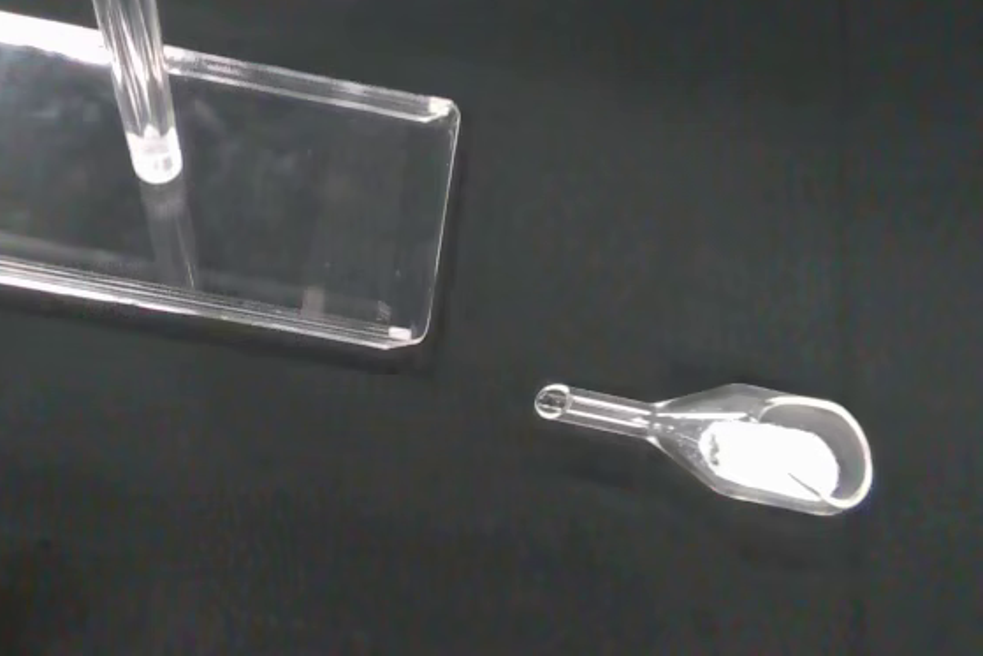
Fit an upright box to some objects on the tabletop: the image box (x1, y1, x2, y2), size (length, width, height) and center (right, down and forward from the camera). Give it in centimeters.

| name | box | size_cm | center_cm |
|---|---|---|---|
| glass scoop | [535, 383, 872, 515] | [10.4, 3.2, 1.9] | [6.7, 3.3, 35.0] |

